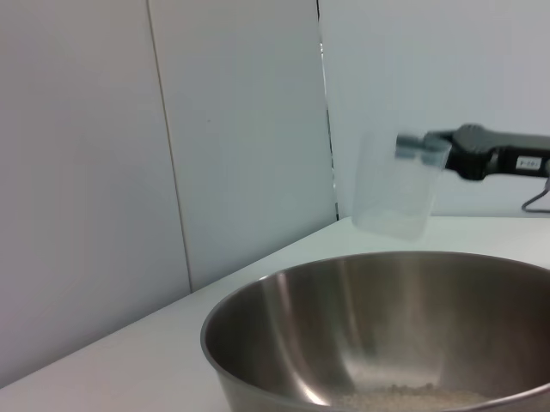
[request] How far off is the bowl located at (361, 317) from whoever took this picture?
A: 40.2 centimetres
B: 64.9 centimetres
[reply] A
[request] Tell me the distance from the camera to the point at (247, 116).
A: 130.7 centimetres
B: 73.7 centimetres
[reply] B
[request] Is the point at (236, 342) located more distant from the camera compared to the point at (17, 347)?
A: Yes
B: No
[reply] B
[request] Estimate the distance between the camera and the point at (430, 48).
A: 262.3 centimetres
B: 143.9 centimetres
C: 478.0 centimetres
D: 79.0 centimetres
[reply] D
